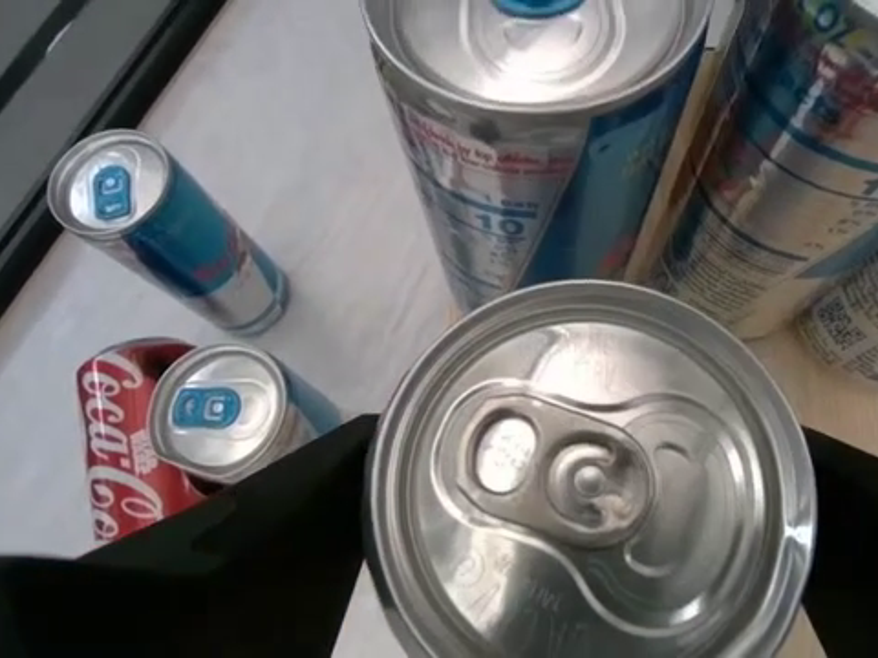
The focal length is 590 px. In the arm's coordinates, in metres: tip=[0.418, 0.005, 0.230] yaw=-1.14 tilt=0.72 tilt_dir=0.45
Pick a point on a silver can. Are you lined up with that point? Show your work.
Silver can: pixel (591, 479)
Going straight down, the gripper lands at: (560, 438)
Gap right in the image ≈ 0.001 m
Gap up in the image ≈ -0.013 m
Image right, in the arm's axes = (cos(yaw), sin(yaw)) = (cos(-1.14), sin(-1.14)) = (0.418, -0.909)
Image up, in the arm's axes = (-sin(yaw), cos(yaw)) = (0.909, 0.418)
Move = gap right × image right + gap up × image up = 0.001 × (0.418, -0.909) + (-0.013) × (0.909, 0.418) = (-0.011, -0.006) m
Target = tip + move = (0.418, 0.005) + (-0.011, -0.006) = (0.407, -0.001) m
Distance to move = √((-0.011)² + (-0.006)²) = 0.013 m
Lined up (within 0.02 m)? 0.013 < 0.02, so yes
